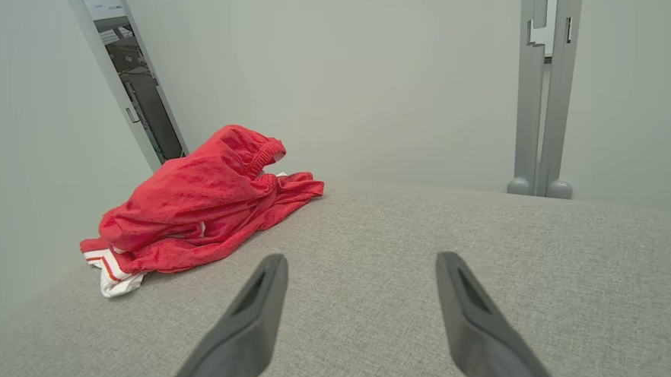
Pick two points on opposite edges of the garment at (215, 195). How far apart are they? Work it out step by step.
True size ≈ 24.3 cm
Endpoints: (101, 270), (285, 151)
Size in pixels = √((285 - 101)² + (270 - 151)²) = 219 px
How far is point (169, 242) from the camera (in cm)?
37.9
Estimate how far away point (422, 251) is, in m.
0.333
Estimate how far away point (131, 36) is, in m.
1.029
